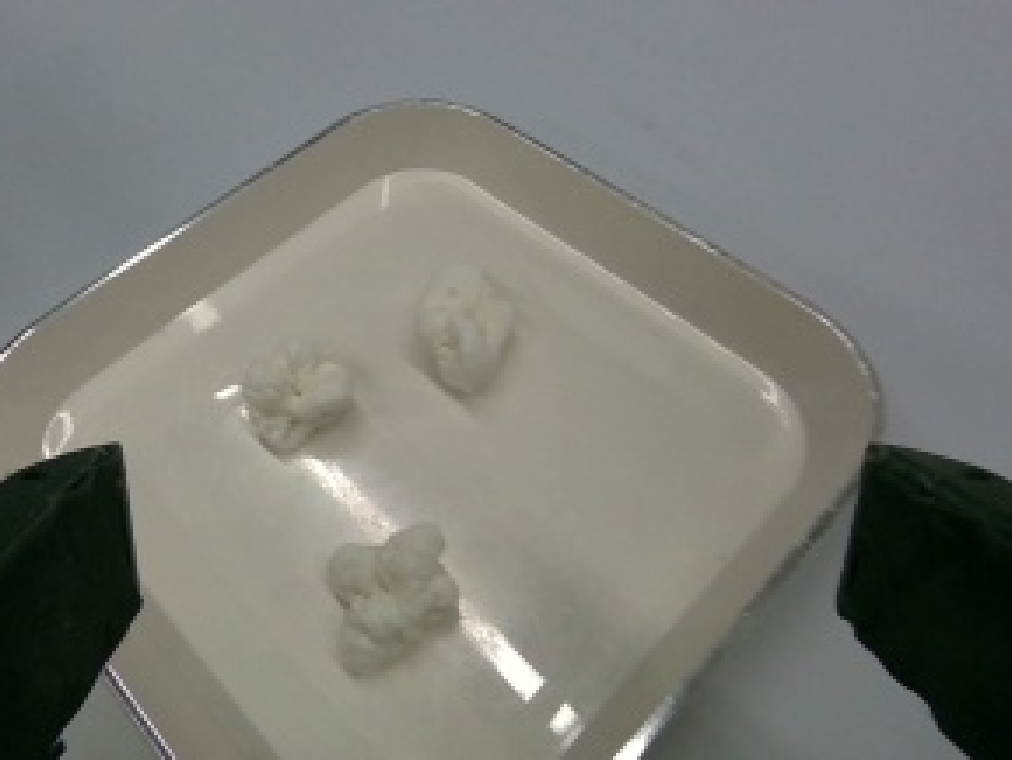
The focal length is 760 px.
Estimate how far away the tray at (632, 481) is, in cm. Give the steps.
Actual size ≈ 15.6 cm
Edges: (126, 697), (752, 272)
Size in the image = √((752 - 126)² + (697 - 272)²) = 757 px
Distance from the camera = focal length × actual size / size in the image = 760 × 15.6 / 757 = 15.7 cm
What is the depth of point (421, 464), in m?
0.166
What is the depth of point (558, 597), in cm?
14.8
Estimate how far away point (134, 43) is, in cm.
26.2
